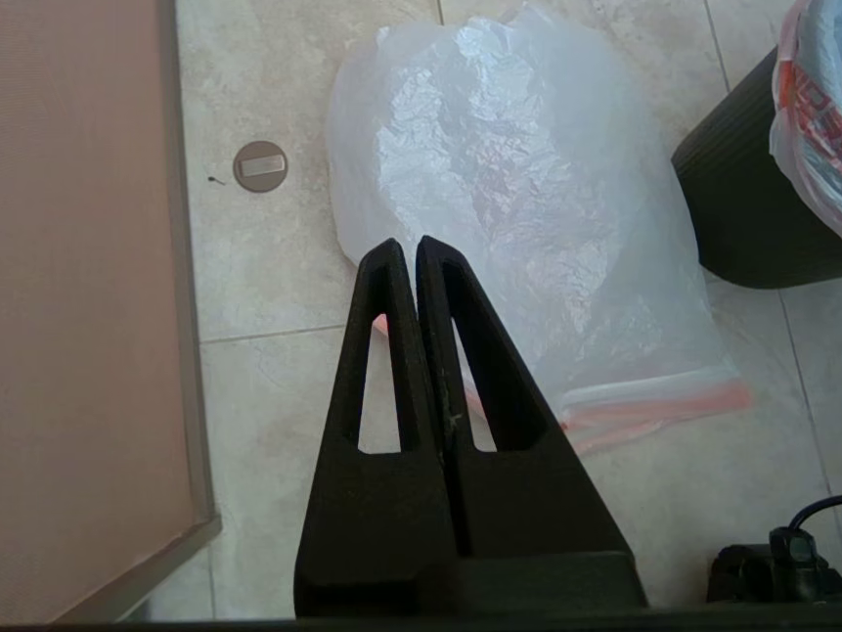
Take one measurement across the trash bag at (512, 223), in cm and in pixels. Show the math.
Actual size ~ 41.8 cm
Endpoints: (448, 26), (586, 447)
Apparent size = sqrt((586 - 448)**2 + (447 - 26)**2) = 443 px
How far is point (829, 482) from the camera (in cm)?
62.9
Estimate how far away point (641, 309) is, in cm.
59.6
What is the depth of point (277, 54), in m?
0.73
